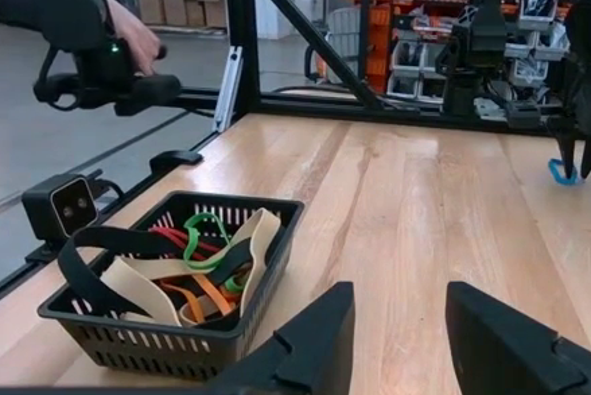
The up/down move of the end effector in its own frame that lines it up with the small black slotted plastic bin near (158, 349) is 0.09 m down.
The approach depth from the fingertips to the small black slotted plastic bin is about 0.10 m.
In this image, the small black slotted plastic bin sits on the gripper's left.
